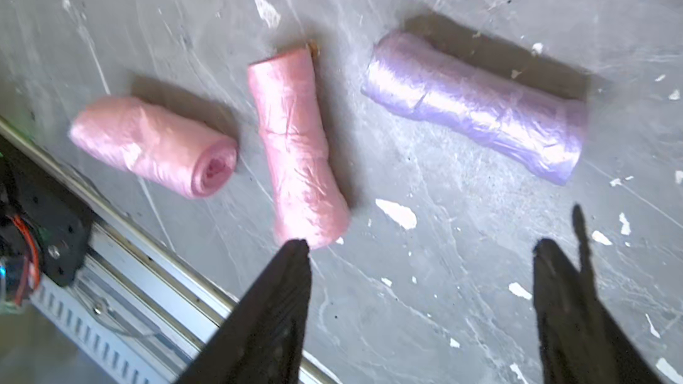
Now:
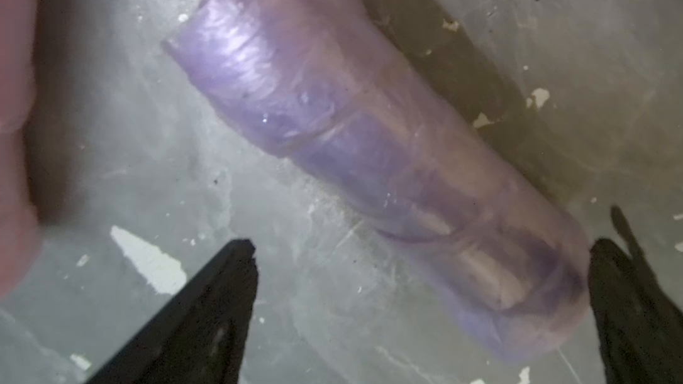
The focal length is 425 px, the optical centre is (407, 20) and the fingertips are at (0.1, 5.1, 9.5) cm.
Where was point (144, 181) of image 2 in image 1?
[380, 171]
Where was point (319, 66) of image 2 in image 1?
[412, 72]
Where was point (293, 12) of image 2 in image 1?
[396, 56]
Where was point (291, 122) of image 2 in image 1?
[411, 100]
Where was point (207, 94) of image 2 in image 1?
[381, 103]
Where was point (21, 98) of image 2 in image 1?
[324, 143]
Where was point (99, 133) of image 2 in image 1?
[355, 155]
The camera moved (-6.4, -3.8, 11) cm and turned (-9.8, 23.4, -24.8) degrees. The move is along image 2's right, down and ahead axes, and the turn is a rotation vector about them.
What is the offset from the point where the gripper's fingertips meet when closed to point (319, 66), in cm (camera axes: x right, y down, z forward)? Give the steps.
Same point in image 1: (412, 72)
Lens distortion: small
Corrected for the turn = (412, 72) rotated by (9.8, -23.4, 24.8) degrees = (226, -41)
Disparity in y = -41 − 66 = -107 px
Pixels from centre = -41 − 20 = -61 px
Depth = (focal length × move down − pixels from centre × move ahead) / disparity = (425 × (-3.8) − (-61) × 11) / (-107) = (-1615 − (-671)) / (-107) = -944 / (-107) = 8.8 cm
Right of the camera = (x − centre x) × depth / focal length = (319 − 407) × 8.8 / 425 = -1.8 cm
Down from the camera = (y − centre y) × depth / focal length = (66 − 20) × 8.8 / 425 = 1.0 cm
Offset = (right, down, depth) − fingertips = (-1.8, 1.0, 8.8) − (0.1, 5.1, 9.5) = (-1.9, -4.1, -0.7) cm
If I closed now, would that point be between the fingertips? no
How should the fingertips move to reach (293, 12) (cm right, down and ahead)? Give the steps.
Same point in image 1: (396, 56)
Lens distortion: small
Corrected for the turn = (396, 56) rotated by (9.8, -23.4, 24.8) degrees = (216, -65)
Disparity in x = 216 − 293 = -77 px
Pixels from centre = 216 − 407 = -191 px
Depth = (focal length × move right − pixels from centre × move ahead) / disparity = (425 × (-6.4) − (-191) × 11) / (-77) = (-2720 − (-2101)) / (-77) = -619 / (-77) = 8.0 cm
Right of the camera = (x − centre x) × depth / focal length = (293 − 407) × 8.0 / 425 = -2.1 cm
Down from the camera = (y − centre y) × depth / focal length = (12 − 20) × 8.0 / 425 = -0.2 cm
Offset = (right, down, depth) − fingertips = (-2.1, -0.2, 8.0) − (0.1, 5.1, 9.5) = (-2.2, -5.3, -1.5) cm
If I closed now, would that point be between the fingertips? no
